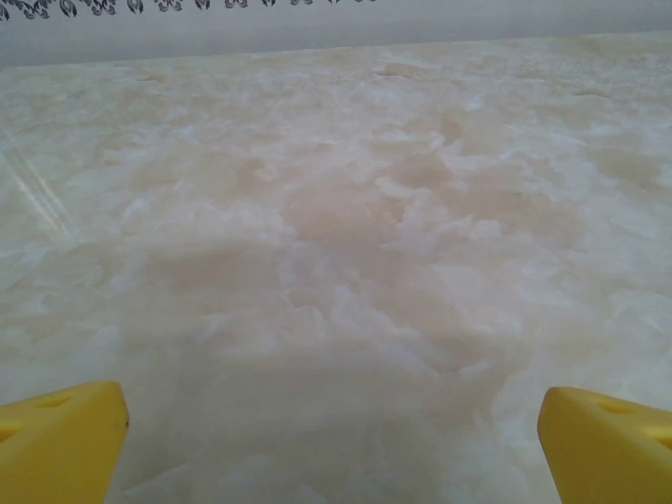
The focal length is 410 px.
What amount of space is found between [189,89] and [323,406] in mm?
295

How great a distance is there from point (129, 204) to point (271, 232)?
0.094m

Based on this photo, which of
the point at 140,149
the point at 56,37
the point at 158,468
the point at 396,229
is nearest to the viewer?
the point at 158,468

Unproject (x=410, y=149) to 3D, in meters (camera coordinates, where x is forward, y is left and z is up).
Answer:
(0.281, -0.055, 0.072)

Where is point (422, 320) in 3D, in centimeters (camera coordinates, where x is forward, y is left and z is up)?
(19.1, -4.3, -3.0)

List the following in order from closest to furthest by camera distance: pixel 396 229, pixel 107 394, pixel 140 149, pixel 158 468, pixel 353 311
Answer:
pixel 107 394 → pixel 158 468 → pixel 353 311 → pixel 396 229 → pixel 140 149

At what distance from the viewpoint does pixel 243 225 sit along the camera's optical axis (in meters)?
0.236

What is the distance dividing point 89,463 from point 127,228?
17.9cm

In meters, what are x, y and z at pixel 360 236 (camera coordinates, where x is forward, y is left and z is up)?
(0.228, -0.017, 0.010)

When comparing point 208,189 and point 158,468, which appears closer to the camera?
point 158,468

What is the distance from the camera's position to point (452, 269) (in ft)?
0.689

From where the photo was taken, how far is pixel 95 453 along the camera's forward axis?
8.4cm

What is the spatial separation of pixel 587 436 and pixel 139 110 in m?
0.354

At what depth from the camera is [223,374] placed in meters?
0.175

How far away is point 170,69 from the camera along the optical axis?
1.232 feet

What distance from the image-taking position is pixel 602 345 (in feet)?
0.588

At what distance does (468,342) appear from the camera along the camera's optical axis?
182mm

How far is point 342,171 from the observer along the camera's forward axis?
26.6cm

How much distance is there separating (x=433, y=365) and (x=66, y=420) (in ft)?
0.452

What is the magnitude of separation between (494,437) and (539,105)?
26.4 cm

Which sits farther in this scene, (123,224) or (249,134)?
(249,134)

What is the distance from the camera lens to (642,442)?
2.54 inches

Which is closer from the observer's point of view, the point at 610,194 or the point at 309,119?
the point at 610,194
